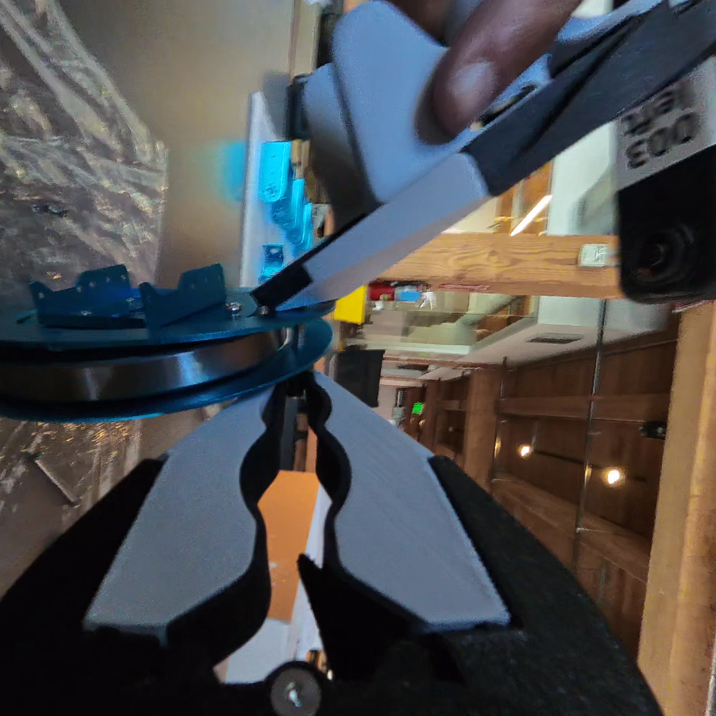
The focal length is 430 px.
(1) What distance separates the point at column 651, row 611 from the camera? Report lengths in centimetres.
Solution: 276.0 centimetres.
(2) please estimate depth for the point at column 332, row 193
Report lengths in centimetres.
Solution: 15.4 centimetres.
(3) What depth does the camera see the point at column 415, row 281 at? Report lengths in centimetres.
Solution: 288.9 centimetres.
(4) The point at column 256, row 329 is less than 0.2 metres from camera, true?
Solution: Yes.
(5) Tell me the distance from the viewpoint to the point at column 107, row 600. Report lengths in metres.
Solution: 0.057 metres.
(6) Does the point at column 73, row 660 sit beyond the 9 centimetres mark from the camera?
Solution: No.
